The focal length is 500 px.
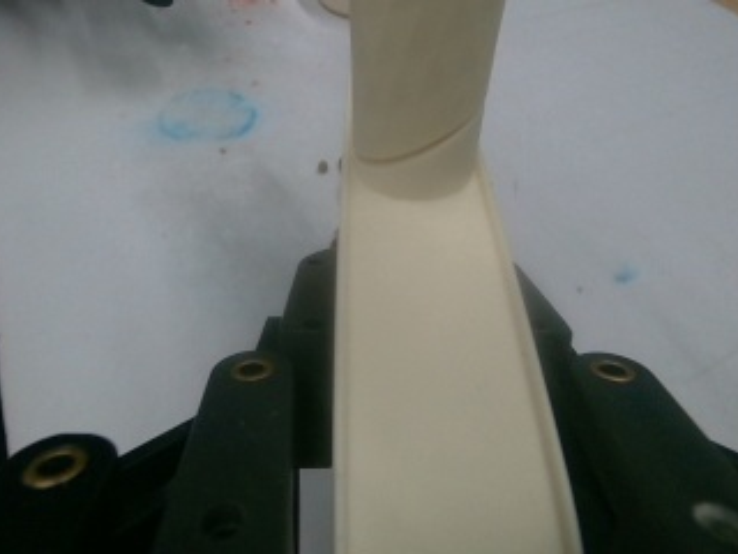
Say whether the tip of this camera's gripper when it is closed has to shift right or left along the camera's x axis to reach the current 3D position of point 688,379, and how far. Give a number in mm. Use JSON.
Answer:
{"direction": "right", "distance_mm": 107}

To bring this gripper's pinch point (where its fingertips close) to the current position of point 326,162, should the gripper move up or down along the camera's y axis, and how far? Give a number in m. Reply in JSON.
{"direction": "up", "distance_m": 0.060}

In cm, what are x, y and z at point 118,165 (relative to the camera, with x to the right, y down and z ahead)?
(-11.4, -5.1, 22.6)

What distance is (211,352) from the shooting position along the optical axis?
0.566 ft

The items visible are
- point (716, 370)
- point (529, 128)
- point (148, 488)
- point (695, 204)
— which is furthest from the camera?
point (529, 128)

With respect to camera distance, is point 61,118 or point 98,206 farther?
point 61,118

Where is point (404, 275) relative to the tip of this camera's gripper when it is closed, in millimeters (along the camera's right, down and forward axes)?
(-1, -7, -25)

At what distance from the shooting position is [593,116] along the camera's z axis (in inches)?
10.91

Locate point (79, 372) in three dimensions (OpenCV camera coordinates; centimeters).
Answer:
(-9.6, 3.2, 16.5)

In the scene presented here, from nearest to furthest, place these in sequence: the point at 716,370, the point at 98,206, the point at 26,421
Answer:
1. the point at 26,421
2. the point at 716,370
3. the point at 98,206

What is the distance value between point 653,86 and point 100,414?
335 mm

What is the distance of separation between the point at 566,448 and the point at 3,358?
178mm

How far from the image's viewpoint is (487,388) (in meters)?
0.07

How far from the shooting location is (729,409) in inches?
6.86

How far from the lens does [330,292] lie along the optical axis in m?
0.09

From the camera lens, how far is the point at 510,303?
0.08 m

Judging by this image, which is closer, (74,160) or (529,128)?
(74,160)

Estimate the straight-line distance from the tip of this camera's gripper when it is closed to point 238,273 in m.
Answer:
0.10

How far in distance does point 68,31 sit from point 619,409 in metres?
0.35

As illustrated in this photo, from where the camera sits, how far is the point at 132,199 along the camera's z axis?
8.41 inches

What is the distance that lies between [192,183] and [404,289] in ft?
0.55

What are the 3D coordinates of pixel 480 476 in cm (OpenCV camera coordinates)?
(1.5, 2.6, 6.5)

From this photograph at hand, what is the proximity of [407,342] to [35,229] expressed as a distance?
188mm

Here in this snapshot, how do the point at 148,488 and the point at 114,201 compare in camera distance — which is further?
the point at 114,201

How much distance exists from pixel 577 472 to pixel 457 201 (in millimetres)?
52

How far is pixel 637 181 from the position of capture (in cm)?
24.6

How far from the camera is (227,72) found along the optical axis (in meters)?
0.28
